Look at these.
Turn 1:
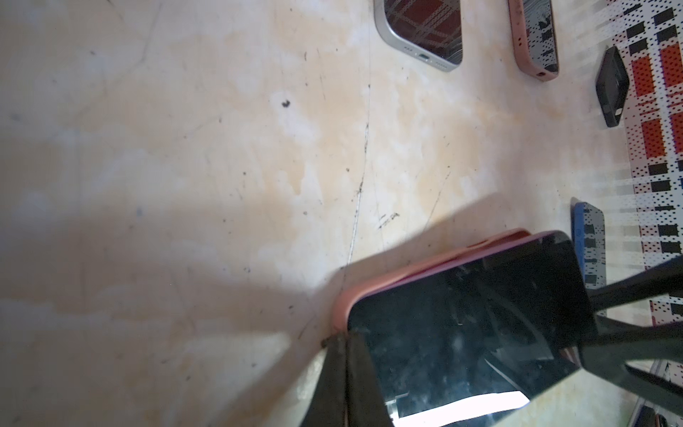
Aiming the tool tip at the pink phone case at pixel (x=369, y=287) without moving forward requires 12 mm right and 10 mm up.
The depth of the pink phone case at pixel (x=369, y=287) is 110 mm.
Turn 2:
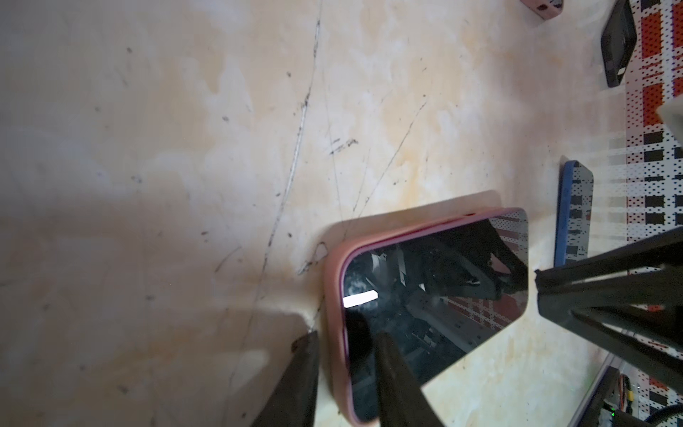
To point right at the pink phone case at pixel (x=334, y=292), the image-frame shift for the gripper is up.
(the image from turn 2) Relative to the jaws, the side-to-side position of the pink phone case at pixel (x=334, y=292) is 3 mm left.
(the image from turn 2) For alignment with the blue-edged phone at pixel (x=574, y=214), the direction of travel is right.
